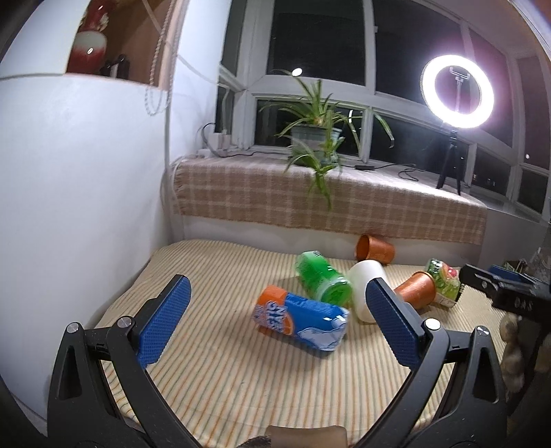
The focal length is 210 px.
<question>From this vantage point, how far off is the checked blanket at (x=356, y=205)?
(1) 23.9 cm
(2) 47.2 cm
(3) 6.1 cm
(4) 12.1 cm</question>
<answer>2</answer>
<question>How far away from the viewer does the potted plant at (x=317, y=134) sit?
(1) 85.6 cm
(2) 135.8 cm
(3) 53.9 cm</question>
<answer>3</answer>
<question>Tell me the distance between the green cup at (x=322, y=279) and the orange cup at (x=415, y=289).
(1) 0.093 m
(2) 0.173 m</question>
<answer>2</answer>
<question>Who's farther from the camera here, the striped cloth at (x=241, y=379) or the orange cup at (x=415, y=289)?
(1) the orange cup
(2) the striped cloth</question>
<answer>1</answer>
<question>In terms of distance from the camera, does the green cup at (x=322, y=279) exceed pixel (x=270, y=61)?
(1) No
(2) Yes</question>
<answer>1</answer>
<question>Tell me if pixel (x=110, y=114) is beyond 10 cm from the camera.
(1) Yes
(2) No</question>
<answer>1</answer>
